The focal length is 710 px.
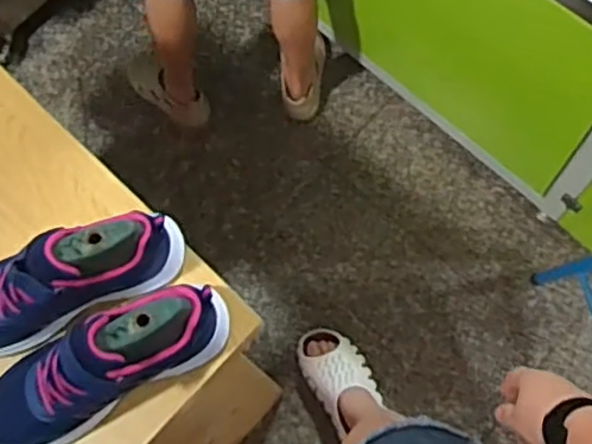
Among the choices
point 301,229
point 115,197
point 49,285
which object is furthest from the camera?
point 301,229

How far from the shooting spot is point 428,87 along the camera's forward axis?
1.586 m

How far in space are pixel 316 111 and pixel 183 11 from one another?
428 millimetres

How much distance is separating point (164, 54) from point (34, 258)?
804 millimetres

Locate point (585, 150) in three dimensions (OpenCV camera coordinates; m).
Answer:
(0.527, -0.130, 1.265)

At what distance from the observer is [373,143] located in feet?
5.282

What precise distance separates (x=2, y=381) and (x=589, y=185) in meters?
1.035

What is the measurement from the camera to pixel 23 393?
0.693 m

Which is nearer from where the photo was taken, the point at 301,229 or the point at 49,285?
the point at 49,285

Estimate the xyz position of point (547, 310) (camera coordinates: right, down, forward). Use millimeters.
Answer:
(516, 178, 1461)

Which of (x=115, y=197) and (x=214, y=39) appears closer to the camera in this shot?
(x=115, y=197)

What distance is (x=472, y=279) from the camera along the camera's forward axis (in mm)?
1501

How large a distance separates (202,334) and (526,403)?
31.2 cm

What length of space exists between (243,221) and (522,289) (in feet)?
2.015

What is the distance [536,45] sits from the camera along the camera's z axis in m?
1.423

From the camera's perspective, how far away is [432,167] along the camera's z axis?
1585 millimetres

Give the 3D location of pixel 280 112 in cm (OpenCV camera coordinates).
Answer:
(-3.4, -25.7, 164.5)

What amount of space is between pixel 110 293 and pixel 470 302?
0.951 metres

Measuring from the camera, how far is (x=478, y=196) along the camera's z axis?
1.554m

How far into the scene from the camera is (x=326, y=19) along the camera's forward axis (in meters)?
1.585

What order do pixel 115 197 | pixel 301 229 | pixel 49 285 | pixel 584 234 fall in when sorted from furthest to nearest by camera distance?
1. pixel 301 229
2. pixel 584 234
3. pixel 115 197
4. pixel 49 285

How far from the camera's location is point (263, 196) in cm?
164.3

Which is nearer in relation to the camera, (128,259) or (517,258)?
(128,259)
